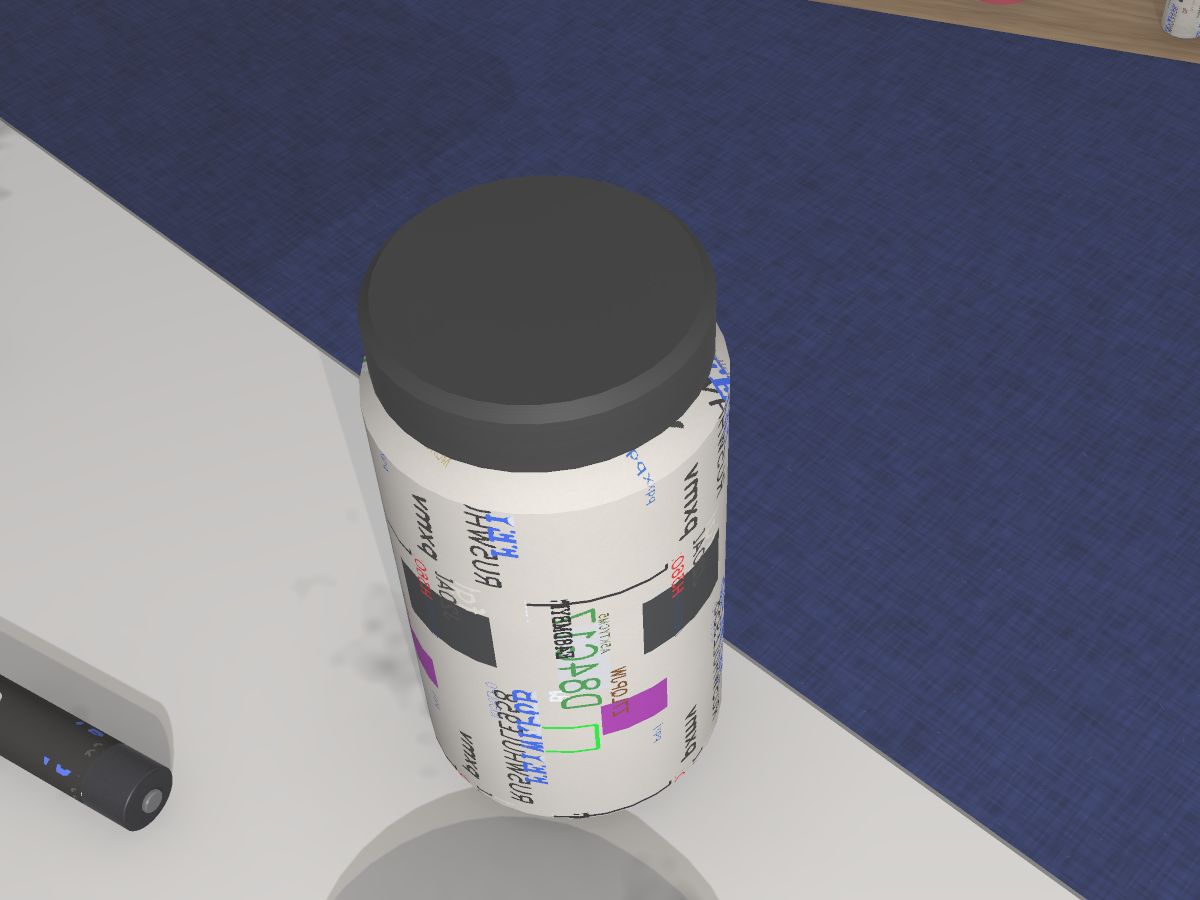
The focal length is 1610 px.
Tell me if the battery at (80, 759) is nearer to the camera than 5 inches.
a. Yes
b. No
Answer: b.
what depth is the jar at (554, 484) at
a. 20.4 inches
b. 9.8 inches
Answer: b.
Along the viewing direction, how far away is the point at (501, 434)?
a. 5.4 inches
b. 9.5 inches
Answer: b.
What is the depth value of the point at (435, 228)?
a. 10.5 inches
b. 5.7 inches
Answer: a.
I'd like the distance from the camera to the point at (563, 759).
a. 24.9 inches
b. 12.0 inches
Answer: b.
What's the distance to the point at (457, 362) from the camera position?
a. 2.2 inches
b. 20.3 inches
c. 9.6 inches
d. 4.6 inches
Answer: c.
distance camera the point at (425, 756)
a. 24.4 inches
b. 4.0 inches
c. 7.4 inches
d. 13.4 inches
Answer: d.
